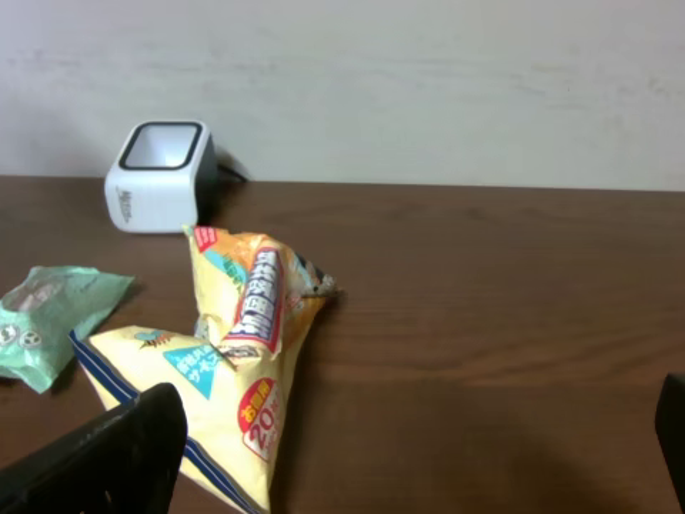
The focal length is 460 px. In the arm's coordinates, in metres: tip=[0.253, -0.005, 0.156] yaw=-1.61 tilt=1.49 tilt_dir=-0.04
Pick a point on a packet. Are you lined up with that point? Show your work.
Packet: at (14, 347)
Going straight down, the gripper lands: below the image
Error right in the image ≈ -0.249 m
Error up in the image ≈ 0.154 m
Image right, in the arm's axes = (cos(yaw), sin(yaw)) = (cos(-1.61), sin(-1.61)) = (-0.039, -0.999)
Image up, in the arm's axes = (-sin(yaw), cos(yaw)) = (0.999, -0.039)
Move = error right × image right + error up × image up = -0.249 × (-0.039, -0.999) + 0.154 × (0.999, -0.039) = (0.164, 0.243) m
New position = tip + move = (0.253, -0.005) + (0.164, 0.243) = (0.417, 0.238) m
Distance to move = √(0.164² + 0.243²) = 0.293 m
Lined up (within 0.02 m)? 0.293 ≥ 0.02, so no
